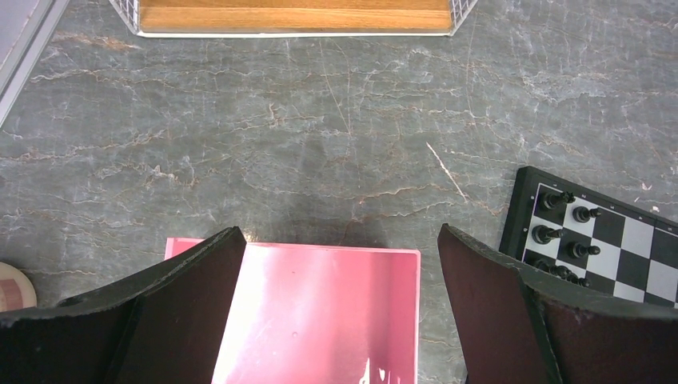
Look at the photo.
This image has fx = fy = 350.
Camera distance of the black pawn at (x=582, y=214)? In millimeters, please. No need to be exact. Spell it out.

Three hundred twenty millimetres.

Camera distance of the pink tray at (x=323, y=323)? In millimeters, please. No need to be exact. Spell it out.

Two hundred ninety millimetres.

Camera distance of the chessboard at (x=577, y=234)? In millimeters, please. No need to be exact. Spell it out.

Three hundred twenty-one millimetres.

